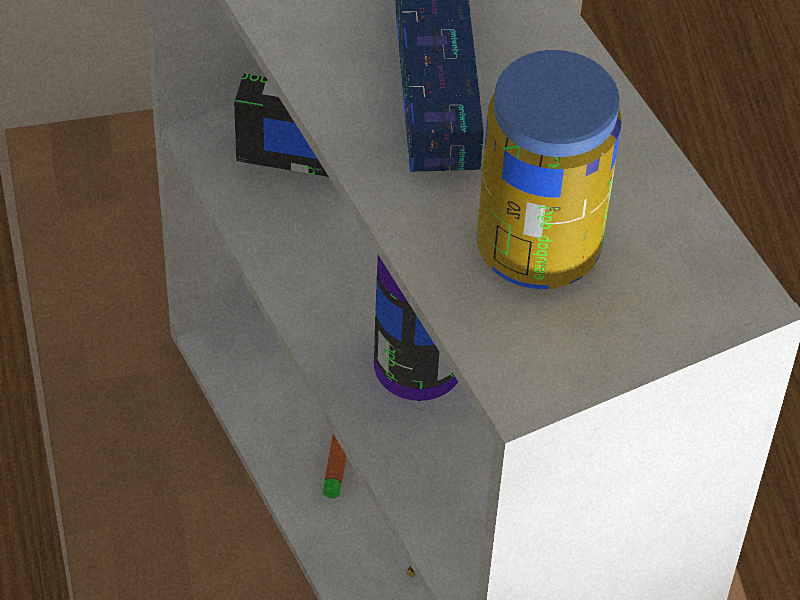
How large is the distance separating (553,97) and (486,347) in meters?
0.159

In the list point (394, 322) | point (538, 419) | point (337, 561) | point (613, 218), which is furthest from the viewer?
point (337, 561)

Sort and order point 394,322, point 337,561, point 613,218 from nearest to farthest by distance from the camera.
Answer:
point 613,218
point 394,322
point 337,561

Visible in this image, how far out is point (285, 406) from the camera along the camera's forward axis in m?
2.035

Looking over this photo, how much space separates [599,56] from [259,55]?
21.7 cm

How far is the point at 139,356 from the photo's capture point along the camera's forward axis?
2.076m

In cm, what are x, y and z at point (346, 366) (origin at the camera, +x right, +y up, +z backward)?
(-3.8, -4.8, -172.7)

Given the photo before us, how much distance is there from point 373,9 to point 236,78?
0.309 metres

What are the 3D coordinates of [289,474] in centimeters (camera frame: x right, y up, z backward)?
(-9.1, -14.4, -199.6)

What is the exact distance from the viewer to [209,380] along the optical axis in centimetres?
204.9

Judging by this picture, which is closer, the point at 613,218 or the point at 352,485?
the point at 613,218

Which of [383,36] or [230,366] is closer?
[383,36]

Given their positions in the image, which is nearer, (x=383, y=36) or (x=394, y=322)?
(x=383, y=36)

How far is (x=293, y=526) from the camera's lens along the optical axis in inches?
77.41

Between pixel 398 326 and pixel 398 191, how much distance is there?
0.195m

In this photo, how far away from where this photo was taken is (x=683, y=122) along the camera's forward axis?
135.56 inches

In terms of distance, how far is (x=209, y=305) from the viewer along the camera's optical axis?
206.1 cm

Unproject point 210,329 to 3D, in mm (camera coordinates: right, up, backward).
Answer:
(-163, -25, -2080)

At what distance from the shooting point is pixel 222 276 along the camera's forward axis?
2.038 m

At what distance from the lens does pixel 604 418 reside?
139.9 centimetres

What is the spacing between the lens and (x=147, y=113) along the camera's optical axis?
223.9cm

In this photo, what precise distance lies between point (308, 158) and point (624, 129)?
37.4 centimetres

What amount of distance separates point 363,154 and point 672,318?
0.720ft
